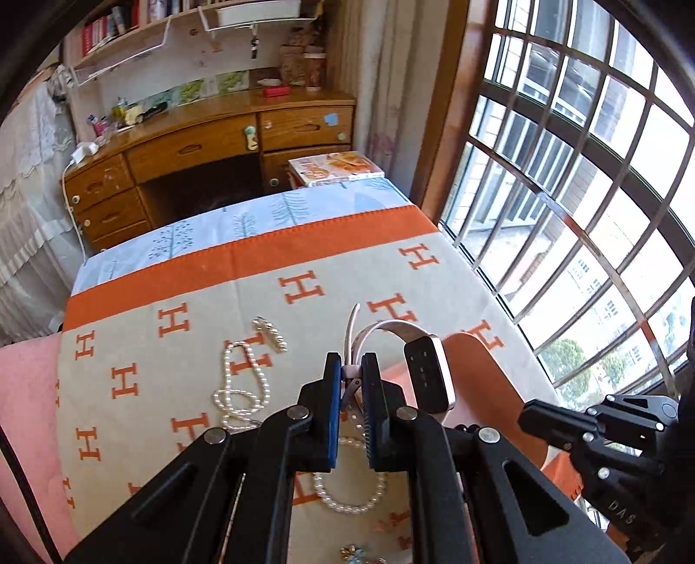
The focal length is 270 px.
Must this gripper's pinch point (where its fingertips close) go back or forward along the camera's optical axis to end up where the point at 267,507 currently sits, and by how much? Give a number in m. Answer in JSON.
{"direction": "back", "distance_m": 0.088}

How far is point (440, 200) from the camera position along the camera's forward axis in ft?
2.896

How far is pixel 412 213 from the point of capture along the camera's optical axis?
17.37 inches

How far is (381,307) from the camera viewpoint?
1.052 ft

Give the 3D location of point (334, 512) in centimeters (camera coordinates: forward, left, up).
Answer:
(18.2, 1.0, -19.7)

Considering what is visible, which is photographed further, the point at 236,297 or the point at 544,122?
the point at 544,122

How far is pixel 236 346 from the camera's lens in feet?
0.906

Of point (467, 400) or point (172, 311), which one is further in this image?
point (172, 311)

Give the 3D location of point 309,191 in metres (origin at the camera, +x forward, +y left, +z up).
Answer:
(0.466, 0.068, 0.189)

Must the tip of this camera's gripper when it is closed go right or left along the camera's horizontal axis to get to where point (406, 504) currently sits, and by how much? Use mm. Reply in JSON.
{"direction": "right", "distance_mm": 57}

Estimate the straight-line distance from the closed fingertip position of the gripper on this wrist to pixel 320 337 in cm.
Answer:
16.4

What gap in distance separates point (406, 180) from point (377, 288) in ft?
2.425

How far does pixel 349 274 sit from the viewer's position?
0.348 m

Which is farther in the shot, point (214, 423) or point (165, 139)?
point (165, 139)

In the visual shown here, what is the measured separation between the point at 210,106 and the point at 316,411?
1140mm

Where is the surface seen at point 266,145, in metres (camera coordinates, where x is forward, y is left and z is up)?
(0.793, 0.277, 0.518)

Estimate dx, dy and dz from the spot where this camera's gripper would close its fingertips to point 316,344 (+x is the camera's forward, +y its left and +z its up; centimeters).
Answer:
(15.6, 3.2, -2.0)

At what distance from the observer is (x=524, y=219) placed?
3.941 ft

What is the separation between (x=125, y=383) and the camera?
0.227m

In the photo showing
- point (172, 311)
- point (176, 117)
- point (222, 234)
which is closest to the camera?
point (172, 311)

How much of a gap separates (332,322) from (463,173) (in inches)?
30.61

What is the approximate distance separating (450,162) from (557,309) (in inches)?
22.29

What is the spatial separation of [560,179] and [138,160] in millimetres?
1250

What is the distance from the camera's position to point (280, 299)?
1.043 ft

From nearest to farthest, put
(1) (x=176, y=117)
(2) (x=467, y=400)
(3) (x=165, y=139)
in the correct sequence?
1. (2) (x=467, y=400)
2. (3) (x=165, y=139)
3. (1) (x=176, y=117)

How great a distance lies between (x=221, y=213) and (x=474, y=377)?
1.502 ft

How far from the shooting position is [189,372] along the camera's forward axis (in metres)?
0.251
